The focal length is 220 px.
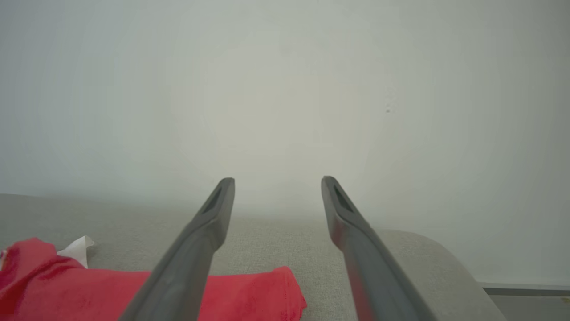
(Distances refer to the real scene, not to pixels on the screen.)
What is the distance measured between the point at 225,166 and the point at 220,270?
10.61 inches

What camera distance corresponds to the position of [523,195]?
0.49 metres

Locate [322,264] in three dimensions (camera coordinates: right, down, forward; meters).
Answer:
(0.055, 0.130, 0.326)

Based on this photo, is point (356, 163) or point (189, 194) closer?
point (356, 163)

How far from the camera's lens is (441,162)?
0.47 meters

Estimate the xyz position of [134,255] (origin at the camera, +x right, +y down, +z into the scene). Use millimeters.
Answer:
(-225, 117, 319)

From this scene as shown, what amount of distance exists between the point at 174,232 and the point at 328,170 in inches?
13.22

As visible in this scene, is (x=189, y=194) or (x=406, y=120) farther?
(x=189, y=194)

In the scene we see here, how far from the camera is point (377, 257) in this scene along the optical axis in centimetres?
6.9

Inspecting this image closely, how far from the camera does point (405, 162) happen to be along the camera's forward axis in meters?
0.48

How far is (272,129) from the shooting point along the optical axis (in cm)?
47.1

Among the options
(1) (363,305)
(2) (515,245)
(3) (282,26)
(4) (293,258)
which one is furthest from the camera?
(2) (515,245)

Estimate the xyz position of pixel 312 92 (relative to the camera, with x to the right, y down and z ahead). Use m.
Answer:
(0.054, -0.168, 0.435)

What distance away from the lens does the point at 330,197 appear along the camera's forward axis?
0.10m

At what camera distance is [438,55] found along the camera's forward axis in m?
0.39

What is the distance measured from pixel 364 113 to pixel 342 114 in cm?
4.4

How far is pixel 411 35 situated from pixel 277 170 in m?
0.36

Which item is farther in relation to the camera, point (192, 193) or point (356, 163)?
point (192, 193)

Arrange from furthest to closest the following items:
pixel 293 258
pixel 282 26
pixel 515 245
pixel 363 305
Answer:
1. pixel 515 245
2. pixel 282 26
3. pixel 293 258
4. pixel 363 305

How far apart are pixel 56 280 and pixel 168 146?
333 millimetres

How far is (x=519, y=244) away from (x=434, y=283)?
469 mm

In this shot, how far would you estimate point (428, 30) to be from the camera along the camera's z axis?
376 millimetres

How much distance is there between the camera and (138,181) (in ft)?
1.81
